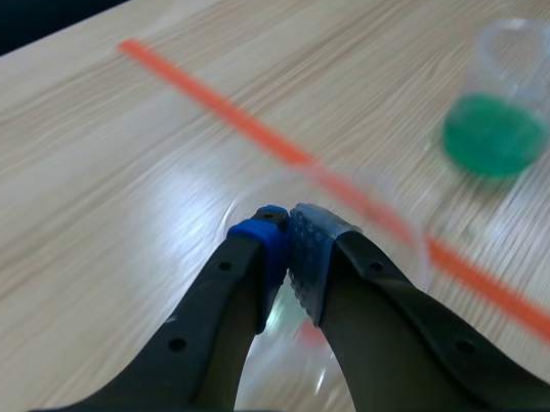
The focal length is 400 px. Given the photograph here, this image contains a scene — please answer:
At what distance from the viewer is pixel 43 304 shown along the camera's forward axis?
0.795 feet

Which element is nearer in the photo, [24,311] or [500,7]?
[24,311]

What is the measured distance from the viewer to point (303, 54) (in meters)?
0.416

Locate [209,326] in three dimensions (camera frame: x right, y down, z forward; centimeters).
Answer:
(-1.2, 2.1, 7.0)

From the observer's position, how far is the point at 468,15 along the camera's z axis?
486mm

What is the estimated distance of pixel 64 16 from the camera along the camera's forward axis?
1.454ft

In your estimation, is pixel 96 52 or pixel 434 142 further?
pixel 96 52

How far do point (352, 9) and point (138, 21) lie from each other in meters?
0.247

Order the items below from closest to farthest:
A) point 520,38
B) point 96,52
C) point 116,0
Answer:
1. point 520,38
2. point 96,52
3. point 116,0

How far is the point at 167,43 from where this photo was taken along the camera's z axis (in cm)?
41.3

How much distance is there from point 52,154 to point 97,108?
0.201ft

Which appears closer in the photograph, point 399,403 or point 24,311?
point 399,403

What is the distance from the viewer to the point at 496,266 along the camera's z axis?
28.3 centimetres

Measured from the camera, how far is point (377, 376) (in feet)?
0.269

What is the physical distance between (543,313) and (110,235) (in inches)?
11.51

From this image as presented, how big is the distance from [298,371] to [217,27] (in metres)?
0.365

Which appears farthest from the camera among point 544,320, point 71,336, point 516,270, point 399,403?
point 516,270

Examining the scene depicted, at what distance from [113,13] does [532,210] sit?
0.455 meters

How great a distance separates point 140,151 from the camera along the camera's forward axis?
32.3cm

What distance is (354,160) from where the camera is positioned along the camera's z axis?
0.332m

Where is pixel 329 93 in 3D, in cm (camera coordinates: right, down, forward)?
(5.1, -10.6, 38.1)

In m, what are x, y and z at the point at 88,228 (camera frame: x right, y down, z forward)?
(-0.131, 0.016, 0.277)

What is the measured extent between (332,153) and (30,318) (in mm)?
247
